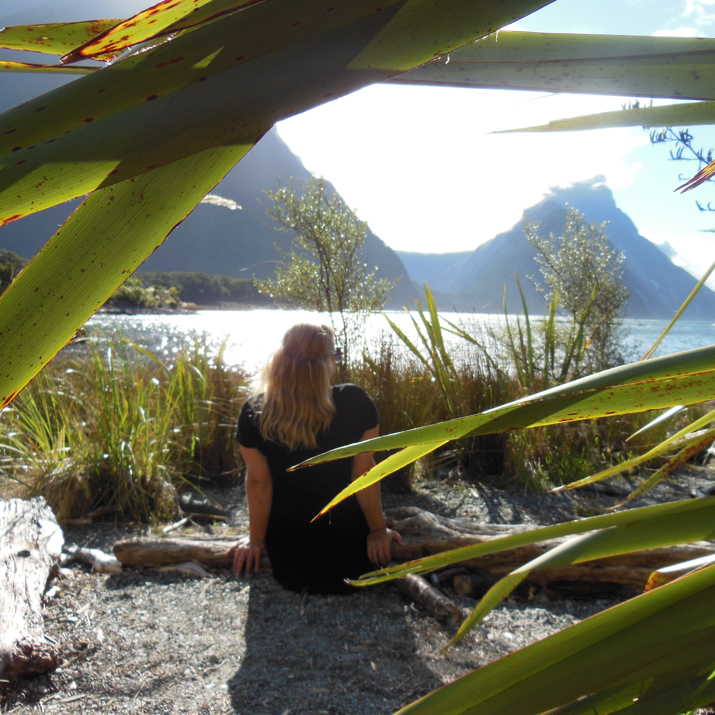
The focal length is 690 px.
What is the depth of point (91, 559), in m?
2.43
